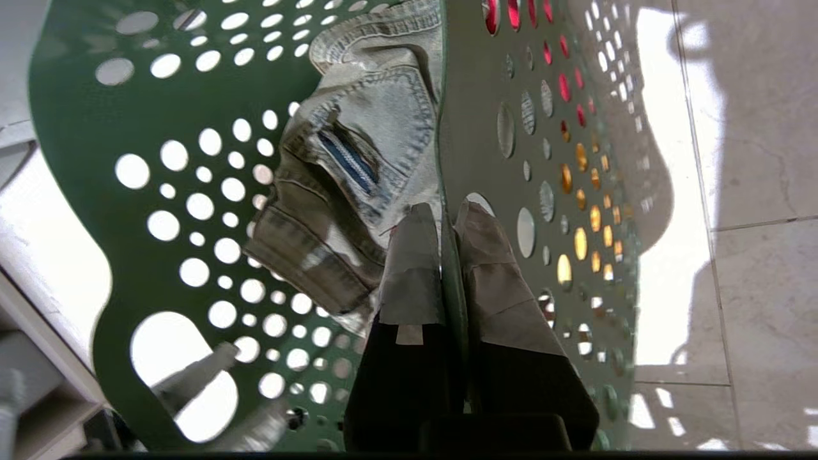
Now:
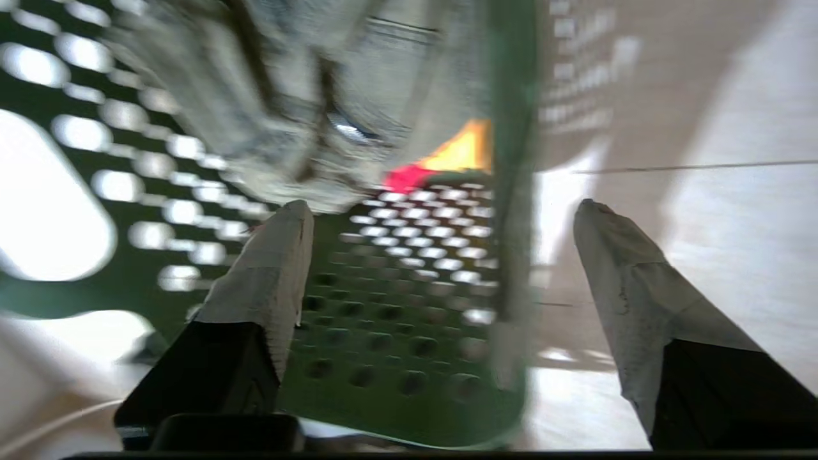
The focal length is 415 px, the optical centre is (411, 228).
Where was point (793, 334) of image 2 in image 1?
out of view
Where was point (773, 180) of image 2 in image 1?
out of view
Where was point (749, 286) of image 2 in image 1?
out of view
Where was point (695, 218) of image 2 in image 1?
out of view
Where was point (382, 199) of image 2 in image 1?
hidden
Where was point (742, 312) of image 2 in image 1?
out of view
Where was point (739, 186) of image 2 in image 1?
out of view
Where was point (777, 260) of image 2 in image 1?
out of view
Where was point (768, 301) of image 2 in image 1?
out of view
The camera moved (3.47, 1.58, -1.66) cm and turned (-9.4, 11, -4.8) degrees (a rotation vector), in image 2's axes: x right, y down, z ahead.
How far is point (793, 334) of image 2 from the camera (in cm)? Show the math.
Match in image 1: out of view, so can't triangulate
Depth by eye ≈ 47.7 cm
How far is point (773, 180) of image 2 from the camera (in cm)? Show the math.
Match in image 1: out of view, so can't triangulate
Depth by eye ≈ 39.2 cm
